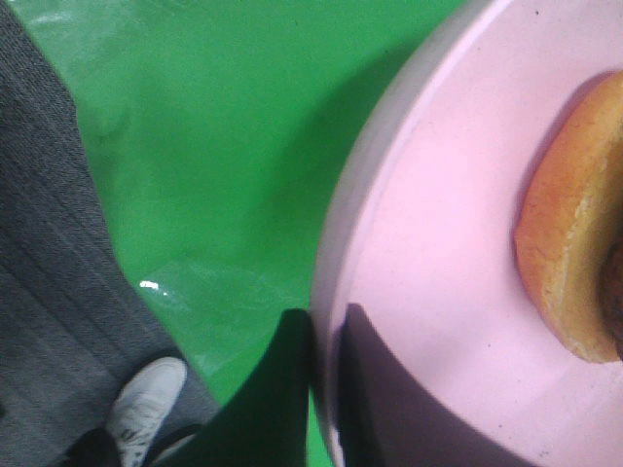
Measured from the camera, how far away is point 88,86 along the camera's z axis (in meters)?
0.165

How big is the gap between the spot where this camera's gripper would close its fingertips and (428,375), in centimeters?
4.7

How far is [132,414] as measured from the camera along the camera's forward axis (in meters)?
0.891

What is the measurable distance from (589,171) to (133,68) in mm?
148

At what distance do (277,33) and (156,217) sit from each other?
0.085 meters

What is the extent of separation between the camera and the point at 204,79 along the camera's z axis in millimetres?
180

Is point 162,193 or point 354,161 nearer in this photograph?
point 354,161

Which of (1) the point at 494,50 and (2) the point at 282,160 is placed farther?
(2) the point at 282,160

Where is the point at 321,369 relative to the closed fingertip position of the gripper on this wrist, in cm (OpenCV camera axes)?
(0.2, -0.1, -2.4)

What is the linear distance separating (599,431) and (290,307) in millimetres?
128

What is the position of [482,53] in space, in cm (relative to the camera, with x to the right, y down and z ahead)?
(4.3, -4.1, 12.4)

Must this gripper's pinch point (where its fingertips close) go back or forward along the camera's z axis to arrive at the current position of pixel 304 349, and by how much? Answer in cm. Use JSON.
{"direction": "back", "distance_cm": 2.5}

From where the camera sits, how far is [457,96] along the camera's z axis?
0.413 feet

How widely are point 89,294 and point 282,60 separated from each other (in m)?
0.881

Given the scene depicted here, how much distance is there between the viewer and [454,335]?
0.500 feet

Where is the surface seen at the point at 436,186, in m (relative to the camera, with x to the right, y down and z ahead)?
(0.034, -0.008, 0.134)

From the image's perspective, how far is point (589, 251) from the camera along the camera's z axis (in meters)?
0.145

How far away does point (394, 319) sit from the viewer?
0.448 feet

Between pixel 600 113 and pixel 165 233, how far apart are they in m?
0.153

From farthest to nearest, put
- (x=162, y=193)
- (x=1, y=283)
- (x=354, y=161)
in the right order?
(x=1, y=283), (x=162, y=193), (x=354, y=161)

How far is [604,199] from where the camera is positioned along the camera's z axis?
14.2 cm

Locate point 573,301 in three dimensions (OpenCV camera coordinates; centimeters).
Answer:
(7.9, 2.6, 14.9)

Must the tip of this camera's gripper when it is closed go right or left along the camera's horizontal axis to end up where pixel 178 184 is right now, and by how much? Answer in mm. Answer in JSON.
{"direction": "left", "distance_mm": 52}

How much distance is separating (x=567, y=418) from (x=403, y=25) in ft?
0.540

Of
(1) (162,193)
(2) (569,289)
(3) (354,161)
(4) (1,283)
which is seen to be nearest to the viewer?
(3) (354,161)

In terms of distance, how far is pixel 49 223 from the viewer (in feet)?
2.873

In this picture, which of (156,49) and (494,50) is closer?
(494,50)
